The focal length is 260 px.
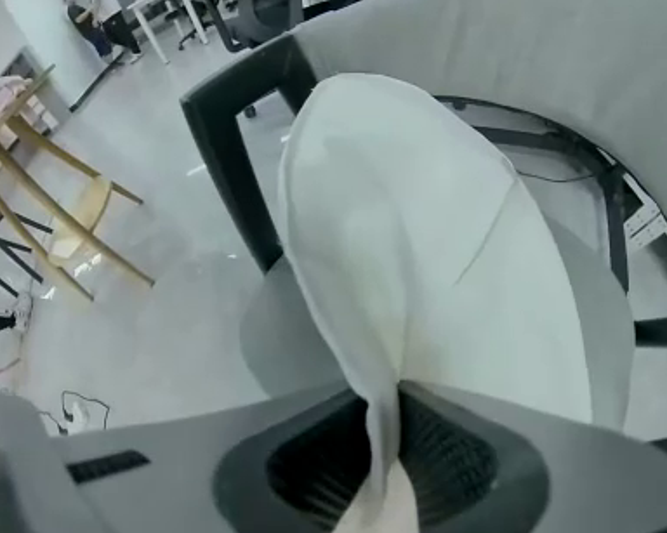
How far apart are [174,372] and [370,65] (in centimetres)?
99.7

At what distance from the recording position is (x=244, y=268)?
35.77 inches

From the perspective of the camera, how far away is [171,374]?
82.3 centimetres

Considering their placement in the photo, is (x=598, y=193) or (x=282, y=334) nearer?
(x=282, y=334)

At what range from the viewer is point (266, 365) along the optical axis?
0.282 m

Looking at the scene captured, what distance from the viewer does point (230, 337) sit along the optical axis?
82.5 cm

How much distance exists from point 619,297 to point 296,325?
386mm

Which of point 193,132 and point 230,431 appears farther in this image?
point 193,132

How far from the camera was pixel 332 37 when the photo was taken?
7.76 inches

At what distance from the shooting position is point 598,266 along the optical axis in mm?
221

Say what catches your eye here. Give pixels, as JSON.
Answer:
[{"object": "white oval fabric cushion", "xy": [426, 264]}]

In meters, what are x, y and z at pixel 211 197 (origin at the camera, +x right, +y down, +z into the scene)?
(-0.529, -0.290, 1.095)

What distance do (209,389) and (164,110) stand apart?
6.367 ft

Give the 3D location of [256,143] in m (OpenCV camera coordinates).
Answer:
(-0.377, -0.569, 1.174)

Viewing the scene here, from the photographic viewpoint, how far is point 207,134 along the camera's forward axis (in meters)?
0.190

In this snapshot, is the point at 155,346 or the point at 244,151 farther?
the point at 155,346

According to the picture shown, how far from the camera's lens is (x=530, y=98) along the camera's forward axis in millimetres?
212

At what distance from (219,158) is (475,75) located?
0.916 feet
